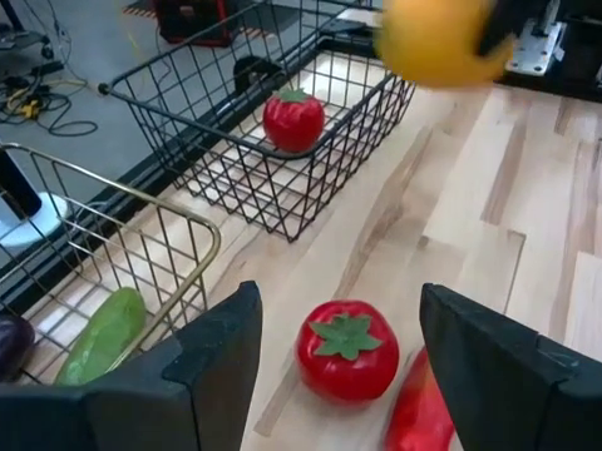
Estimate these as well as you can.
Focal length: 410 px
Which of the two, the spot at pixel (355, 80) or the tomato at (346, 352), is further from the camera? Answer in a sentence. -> In this photo, of the spot at pixel (355, 80) and the tomato at (346, 352), the more distant one is the spot at pixel (355, 80).
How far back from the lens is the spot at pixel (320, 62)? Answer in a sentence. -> The distance from the camera to the spot at pixel (320, 62) is 641 mm.
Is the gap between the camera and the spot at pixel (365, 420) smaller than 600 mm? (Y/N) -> Y.
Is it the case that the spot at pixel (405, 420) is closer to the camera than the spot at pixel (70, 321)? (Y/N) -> Y.
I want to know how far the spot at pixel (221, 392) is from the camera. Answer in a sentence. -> The depth of the spot at pixel (221, 392) is 72 mm.
